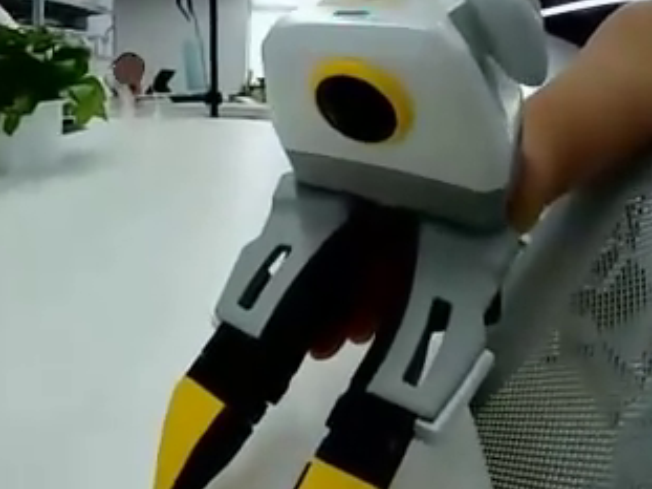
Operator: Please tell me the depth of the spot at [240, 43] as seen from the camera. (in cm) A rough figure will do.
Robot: 518 centimetres
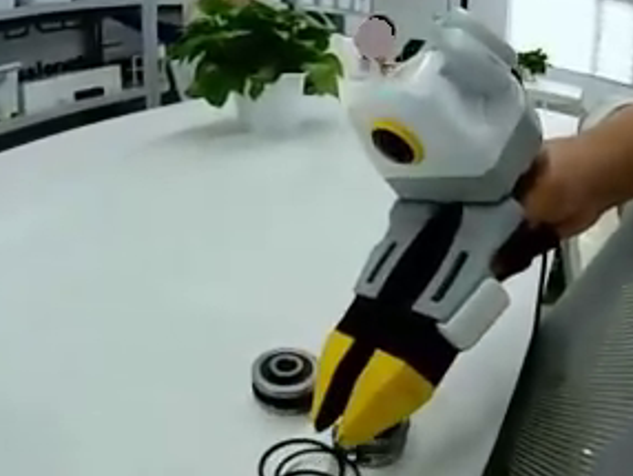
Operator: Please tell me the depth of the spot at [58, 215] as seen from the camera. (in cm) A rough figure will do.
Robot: 55 centimetres
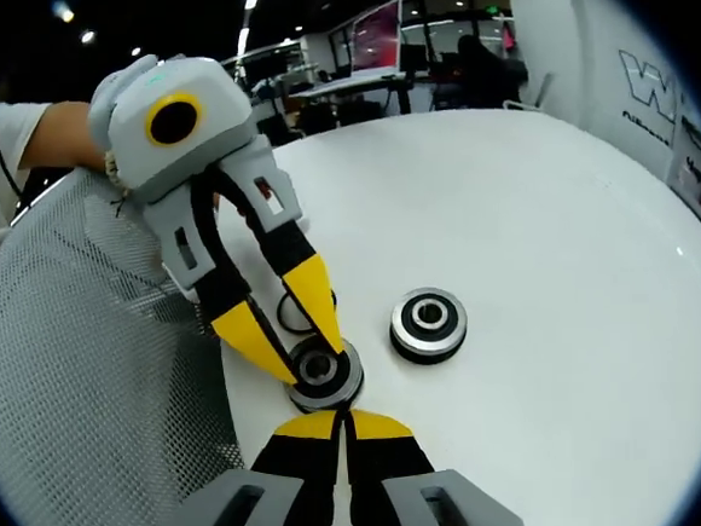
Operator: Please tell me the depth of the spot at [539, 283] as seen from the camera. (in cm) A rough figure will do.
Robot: 15 centimetres
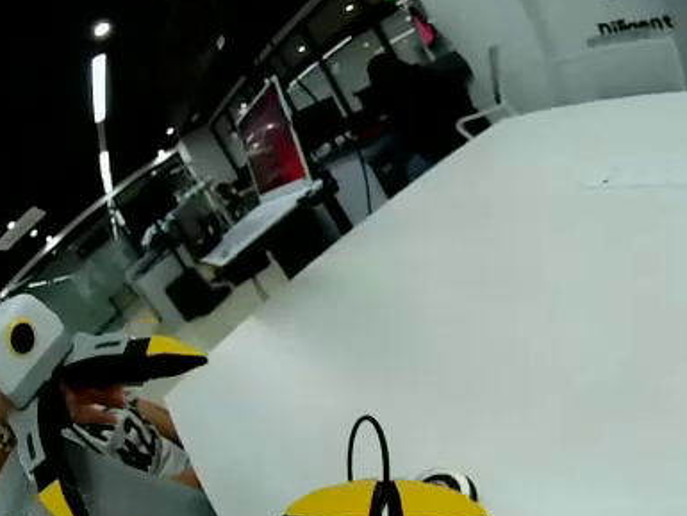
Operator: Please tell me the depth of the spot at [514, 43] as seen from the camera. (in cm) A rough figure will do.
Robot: 186 centimetres
